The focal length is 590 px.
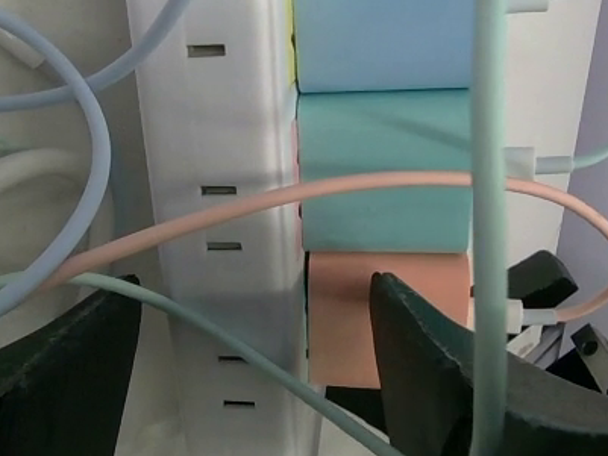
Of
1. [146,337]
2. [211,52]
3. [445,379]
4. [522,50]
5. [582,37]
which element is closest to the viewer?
[445,379]

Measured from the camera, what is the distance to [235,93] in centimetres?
11.2

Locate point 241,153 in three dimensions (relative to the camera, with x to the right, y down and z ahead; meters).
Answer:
(-0.012, -0.015, 0.118)

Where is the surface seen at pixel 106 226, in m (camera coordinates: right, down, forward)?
(-0.056, -0.001, 0.166)

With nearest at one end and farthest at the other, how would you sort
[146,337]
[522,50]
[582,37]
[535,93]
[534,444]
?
[534,444]
[146,337]
[522,50]
[535,93]
[582,37]

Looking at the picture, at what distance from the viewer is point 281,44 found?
112mm

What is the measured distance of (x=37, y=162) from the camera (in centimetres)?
14.0

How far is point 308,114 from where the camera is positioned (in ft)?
0.430

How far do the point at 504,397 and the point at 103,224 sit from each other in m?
0.124

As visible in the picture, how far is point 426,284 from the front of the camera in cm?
15.0

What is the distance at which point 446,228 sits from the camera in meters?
0.145

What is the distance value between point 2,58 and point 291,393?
10.6 centimetres

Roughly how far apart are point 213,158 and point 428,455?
0.067 meters

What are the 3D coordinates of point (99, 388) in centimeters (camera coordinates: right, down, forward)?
(-3.9, 3.1, 11.4)

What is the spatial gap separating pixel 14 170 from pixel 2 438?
7.6cm

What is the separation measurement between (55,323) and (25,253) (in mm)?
50

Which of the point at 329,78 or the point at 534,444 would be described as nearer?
the point at 534,444

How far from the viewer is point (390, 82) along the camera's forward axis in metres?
0.128

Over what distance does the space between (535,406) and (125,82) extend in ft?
0.439

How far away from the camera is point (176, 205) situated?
124 millimetres

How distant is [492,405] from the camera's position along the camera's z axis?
0.234 ft

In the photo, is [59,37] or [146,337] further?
[146,337]

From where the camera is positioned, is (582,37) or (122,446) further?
(582,37)
